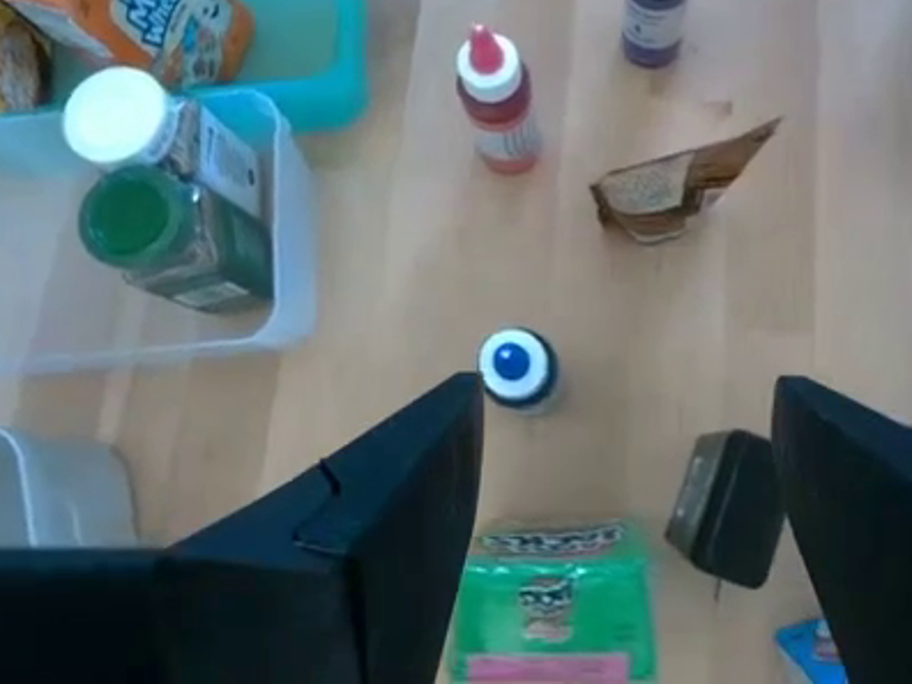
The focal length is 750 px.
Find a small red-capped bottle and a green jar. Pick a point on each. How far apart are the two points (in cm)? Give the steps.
Small red-capped bottle: at (491, 70), depth ≈ 32.6 cm
Green jar: at (190, 247), depth ≈ 31.7 cm
Offset in the image plane ≈ 15.0 cm
Depth offset = 32.6 - 31.7 = 0.9 cm
Total distance = √(offset in the image plane² + depth offset²) = √(15.0² + 0.9²) = 15.0 cm
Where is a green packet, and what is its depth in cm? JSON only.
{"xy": [553, 625], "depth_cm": 24.8}
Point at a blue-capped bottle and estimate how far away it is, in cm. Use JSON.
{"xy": [517, 362], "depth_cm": 29.4}
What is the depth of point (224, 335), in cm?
40.5
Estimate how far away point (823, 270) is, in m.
0.398
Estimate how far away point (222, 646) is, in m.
0.041
